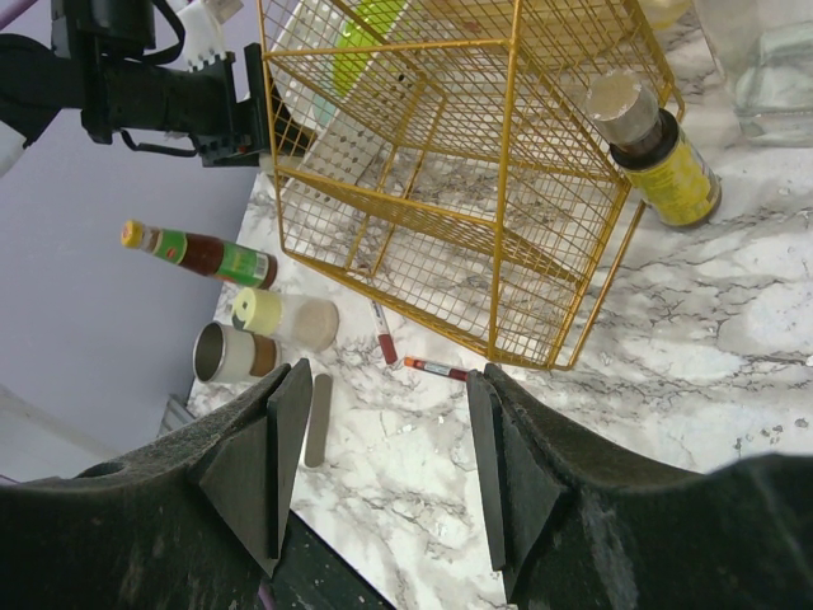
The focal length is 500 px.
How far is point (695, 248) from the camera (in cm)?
34.5
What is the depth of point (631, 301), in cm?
36.7
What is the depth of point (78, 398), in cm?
73.8
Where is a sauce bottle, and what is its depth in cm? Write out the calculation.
Location: (212, 257)
Edge pixels: (123, 228), (275, 277)
Apparent span = √((275 - 123)² + (277 - 228)²) = 160 px
Real span ≈ 19.3 cm
Distance = focal length × real span / apparent span = 500 × 19.3 / 160 = 60.3 cm
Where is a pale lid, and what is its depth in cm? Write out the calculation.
Location: (623, 108)
Edge pixels: (598, 79), (645, 134)
Apparent span = √((645 - 598)² + (134 - 79)²) = 72 px
Real span ≈ 3.7 cm
Distance = focal length × real span / apparent span = 500 × 3.7 / 72 = 25.7 cm
